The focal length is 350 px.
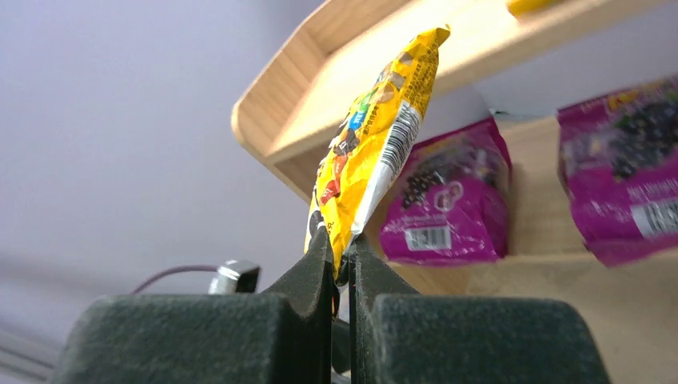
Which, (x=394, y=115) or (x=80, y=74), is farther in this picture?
(x=80, y=74)

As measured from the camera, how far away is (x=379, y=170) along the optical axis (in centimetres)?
12.4

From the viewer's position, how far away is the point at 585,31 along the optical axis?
169 millimetres

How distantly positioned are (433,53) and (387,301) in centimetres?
13.8

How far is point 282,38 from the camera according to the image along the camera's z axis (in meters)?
0.653

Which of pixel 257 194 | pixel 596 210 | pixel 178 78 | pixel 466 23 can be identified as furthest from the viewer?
pixel 257 194

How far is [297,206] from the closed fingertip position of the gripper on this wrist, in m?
0.607

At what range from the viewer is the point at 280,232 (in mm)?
748

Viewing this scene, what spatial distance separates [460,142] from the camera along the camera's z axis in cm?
39.3

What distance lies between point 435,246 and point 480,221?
5.4 cm

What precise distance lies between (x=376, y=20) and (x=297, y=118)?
14.9 cm

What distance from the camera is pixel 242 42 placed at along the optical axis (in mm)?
629

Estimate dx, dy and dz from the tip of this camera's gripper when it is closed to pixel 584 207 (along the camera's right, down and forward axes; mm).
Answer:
(183, -8, 112)

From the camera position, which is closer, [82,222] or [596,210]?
[596,210]

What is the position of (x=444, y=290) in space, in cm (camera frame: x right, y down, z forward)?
(15.9, 14.9, 55.8)

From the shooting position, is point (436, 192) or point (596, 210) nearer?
point (596, 210)

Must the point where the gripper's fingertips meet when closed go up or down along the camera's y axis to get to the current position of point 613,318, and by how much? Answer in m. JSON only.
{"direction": "down", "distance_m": 0.138}

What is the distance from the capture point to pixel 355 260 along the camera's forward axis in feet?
0.338

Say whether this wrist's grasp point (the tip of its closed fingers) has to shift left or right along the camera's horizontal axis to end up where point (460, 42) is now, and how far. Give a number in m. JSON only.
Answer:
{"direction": "right", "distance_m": 0.075}

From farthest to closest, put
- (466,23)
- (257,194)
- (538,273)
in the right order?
(257,194) > (538,273) > (466,23)

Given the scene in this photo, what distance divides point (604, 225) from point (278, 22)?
2.003 ft

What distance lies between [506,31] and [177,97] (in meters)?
0.581

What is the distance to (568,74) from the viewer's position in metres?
0.695

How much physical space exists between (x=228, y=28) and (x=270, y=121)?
34.9 centimetres

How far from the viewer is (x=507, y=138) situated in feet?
1.495

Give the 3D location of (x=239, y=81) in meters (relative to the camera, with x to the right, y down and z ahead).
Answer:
(-0.197, -0.217, 0.643)

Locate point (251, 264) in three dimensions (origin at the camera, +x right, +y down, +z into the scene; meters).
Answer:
(-0.097, 0.069, 0.358)
